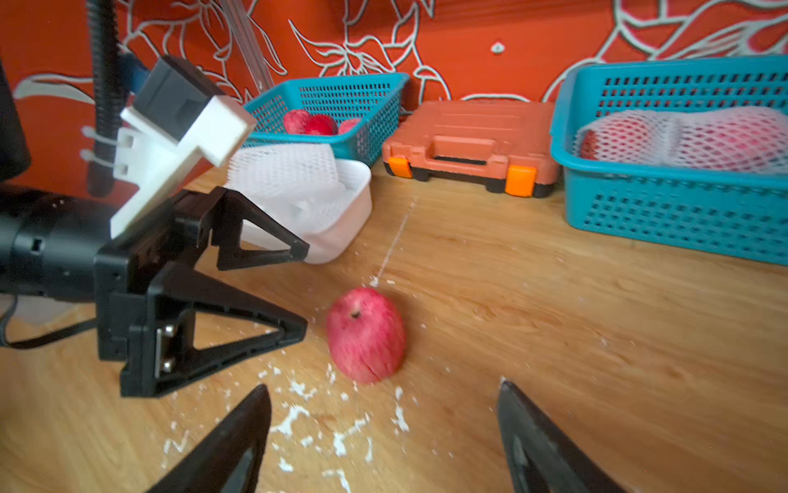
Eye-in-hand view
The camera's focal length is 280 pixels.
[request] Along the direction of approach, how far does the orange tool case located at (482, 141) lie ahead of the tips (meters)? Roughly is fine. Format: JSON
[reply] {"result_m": 0.38}
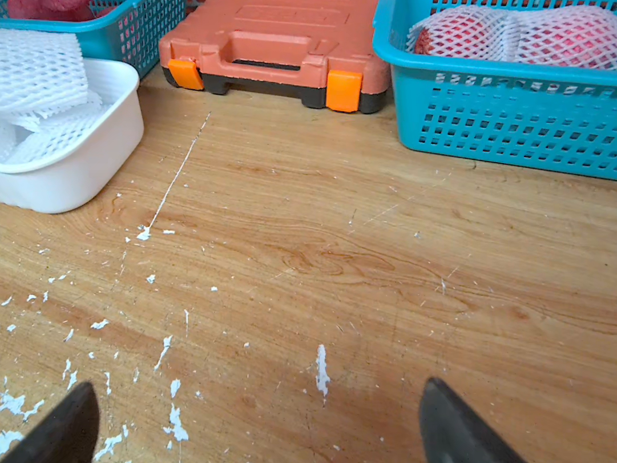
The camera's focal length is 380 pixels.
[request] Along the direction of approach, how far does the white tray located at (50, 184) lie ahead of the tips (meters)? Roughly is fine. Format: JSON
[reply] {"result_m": 0.22}
